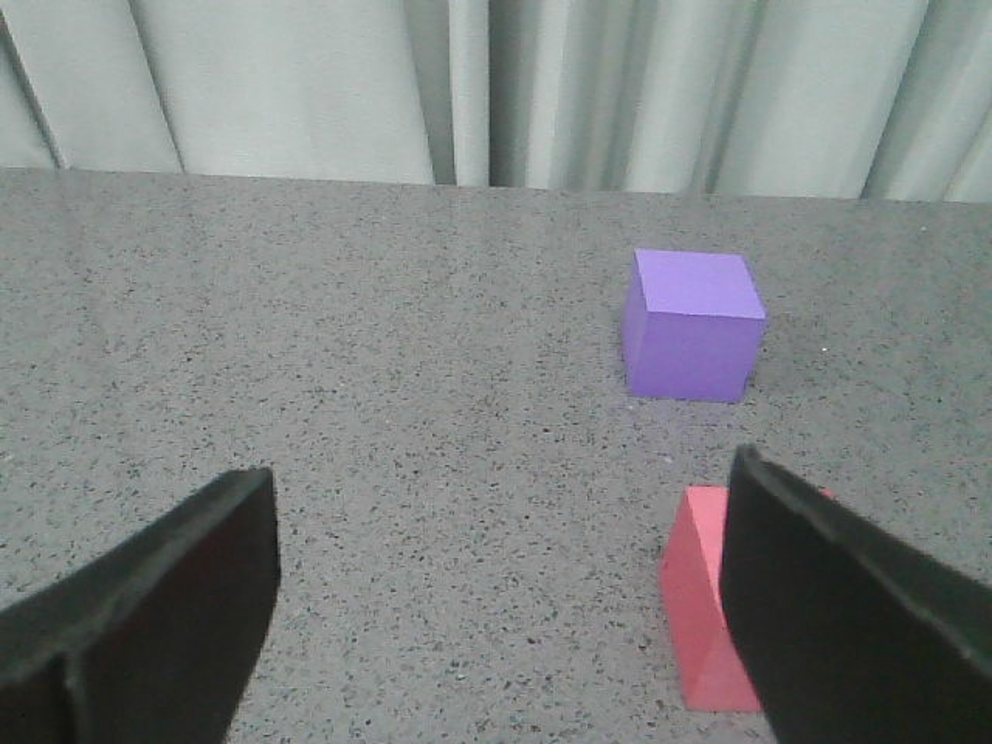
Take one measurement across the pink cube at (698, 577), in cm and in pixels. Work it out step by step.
Real span ≈ 8.2 cm
Edges: (685, 488), (719, 710)
Apparent span = √((719 - 685)² + (710 - 488)²) = 225 px
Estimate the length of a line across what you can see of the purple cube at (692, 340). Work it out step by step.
Real span ≈ 8.2 cm
Edges: (689, 398), (699, 253)
Apparent span = √((699 - 689)² + (398 - 253)²) = 145 px
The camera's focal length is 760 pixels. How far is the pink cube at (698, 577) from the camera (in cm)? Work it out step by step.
Distance from the camera = focal length · real span / apparent span = 760 · 8.2 / 225 = 27.7 cm
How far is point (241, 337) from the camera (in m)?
0.45
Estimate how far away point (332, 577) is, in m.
0.33
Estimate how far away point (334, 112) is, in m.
0.58
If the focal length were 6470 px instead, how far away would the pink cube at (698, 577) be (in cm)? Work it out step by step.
Distance from the camera = focal length · real span / apparent span = 6470 · 8.2 / 225 = 235.8 cm
